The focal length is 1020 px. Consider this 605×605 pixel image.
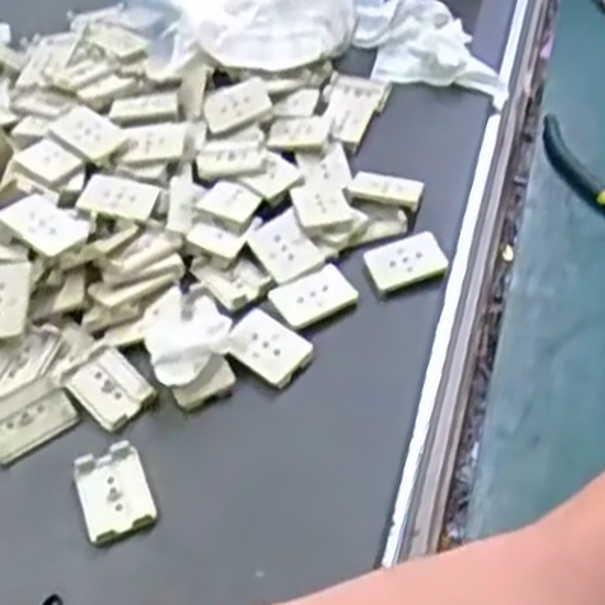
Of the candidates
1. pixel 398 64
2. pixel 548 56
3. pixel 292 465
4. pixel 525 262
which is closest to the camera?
pixel 292 465

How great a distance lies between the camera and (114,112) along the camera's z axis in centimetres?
57.8

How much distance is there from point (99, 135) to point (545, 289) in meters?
0.254

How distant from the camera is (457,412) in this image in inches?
19.49

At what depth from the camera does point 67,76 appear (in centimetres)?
59.8

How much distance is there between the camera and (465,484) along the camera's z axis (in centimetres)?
48.7

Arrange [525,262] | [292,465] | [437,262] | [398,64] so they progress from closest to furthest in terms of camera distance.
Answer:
[292,465], [437,262], [525,262], [398,64]

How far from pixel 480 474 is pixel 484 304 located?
10.1 cm

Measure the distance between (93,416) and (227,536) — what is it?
85 millimetres

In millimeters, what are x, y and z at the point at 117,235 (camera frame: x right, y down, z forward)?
(-93, -35, 522)

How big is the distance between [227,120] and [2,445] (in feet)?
0.699

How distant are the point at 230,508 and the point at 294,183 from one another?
18.2 centimetres

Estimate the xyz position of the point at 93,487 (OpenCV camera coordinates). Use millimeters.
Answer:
(-87, 76, 448)

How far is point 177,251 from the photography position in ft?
1.680

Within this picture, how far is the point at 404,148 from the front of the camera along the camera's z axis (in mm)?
564

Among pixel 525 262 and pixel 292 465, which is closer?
pixel 292 465

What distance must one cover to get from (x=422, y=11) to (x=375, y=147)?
0.419 ft

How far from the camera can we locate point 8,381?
48.2cm

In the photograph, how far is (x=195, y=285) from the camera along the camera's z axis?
51.5 centimetres

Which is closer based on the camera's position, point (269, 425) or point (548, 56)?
point (269, 425)

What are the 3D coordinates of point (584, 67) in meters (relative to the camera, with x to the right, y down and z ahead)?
(0.189, -0.157, 0.659)

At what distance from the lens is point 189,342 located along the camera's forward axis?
0.459m

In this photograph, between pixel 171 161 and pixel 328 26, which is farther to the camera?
pixel 328 26
